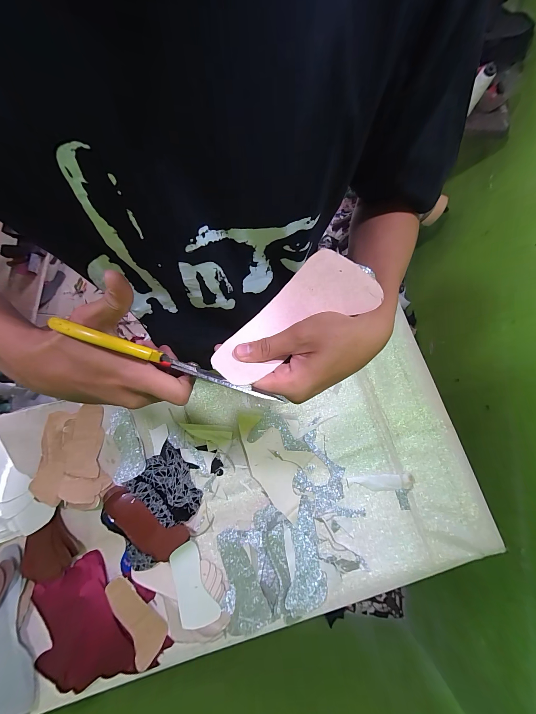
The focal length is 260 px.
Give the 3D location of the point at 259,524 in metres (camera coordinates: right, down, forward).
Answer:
(-0.018, 0.371, 0.582)

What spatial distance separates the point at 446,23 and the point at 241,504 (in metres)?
0.719

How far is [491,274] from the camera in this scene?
2.891 feet

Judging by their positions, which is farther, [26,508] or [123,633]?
[26,508]

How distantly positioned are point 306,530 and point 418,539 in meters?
0.250

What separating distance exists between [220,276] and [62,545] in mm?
713

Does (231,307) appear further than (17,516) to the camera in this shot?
No

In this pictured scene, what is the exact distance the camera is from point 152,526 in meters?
0.561

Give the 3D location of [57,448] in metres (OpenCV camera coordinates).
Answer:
(-0.481, 0.209, 0.598)

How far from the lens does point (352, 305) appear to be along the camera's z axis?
0.785 feet

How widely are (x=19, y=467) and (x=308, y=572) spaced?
2.266 ft

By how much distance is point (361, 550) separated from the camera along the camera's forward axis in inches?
22.77

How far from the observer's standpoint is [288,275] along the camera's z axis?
1.075 ft

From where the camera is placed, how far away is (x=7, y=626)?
521mm

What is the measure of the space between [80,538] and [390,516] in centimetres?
69.4

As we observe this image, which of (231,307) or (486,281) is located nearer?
(231,307)

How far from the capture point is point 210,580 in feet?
1.829

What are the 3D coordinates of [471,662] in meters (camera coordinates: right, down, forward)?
(0.607, 0.911, 0.783)

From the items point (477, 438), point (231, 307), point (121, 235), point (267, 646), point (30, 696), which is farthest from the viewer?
point (267, 646)

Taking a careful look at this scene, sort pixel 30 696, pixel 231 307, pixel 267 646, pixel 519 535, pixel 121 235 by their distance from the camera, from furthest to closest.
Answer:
pixel 267 646
pixel 519 535
pixel 30 696
pixel 231 307
pixel 121 235

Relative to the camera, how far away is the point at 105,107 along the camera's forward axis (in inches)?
6.28

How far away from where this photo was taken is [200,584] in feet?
1.790

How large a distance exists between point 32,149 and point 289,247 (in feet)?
0.674
